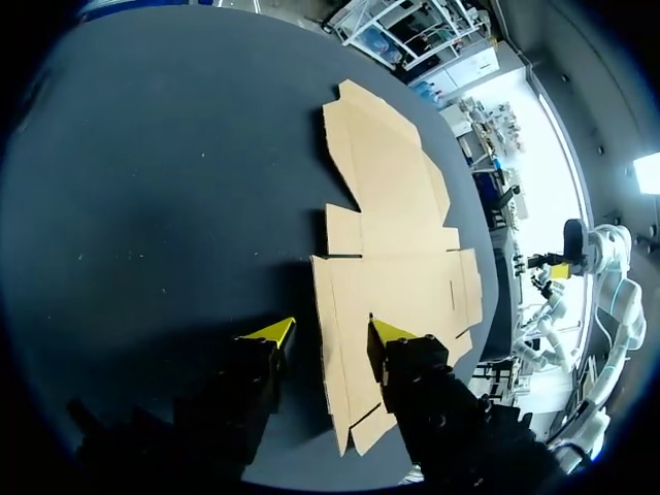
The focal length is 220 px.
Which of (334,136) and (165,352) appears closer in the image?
(165,352)

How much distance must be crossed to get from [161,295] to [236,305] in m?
0.044

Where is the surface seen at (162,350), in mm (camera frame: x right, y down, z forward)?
(-87, 56, 76)

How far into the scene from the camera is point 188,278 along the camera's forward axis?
9.6 cm

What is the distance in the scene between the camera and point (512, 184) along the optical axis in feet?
10.424

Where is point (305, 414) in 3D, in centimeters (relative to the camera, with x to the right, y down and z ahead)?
(-1.8, 11.9, 11.5)

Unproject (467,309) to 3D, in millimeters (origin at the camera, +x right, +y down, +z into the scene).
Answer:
(240, 120, 318)

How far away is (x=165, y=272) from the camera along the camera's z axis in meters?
0.088

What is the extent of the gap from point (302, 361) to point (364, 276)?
0.266 feet

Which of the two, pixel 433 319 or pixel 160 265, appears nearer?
pixel 160 265

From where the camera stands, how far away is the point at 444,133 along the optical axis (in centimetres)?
52.3

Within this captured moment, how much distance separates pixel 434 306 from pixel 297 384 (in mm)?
181

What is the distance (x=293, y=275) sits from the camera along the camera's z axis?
0.137m

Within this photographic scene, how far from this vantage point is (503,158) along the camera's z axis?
10.459ft

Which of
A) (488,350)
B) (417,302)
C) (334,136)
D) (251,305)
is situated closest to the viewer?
(251,305)

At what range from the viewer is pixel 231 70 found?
132mm

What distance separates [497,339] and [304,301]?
4.837 ft

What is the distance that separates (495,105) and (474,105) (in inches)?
24.94

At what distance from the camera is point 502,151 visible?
10.370 ft

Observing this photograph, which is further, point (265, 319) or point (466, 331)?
point (466, 331)

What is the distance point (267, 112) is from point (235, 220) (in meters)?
0.096

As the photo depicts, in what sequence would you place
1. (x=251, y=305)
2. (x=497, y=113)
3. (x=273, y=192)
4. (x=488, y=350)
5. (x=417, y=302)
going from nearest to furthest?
(x=251, y=305)
(x=273, y=192)
(x=417, y=302)
(x=488, y=350)
(x=497, y=113)

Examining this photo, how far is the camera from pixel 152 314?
0.078m
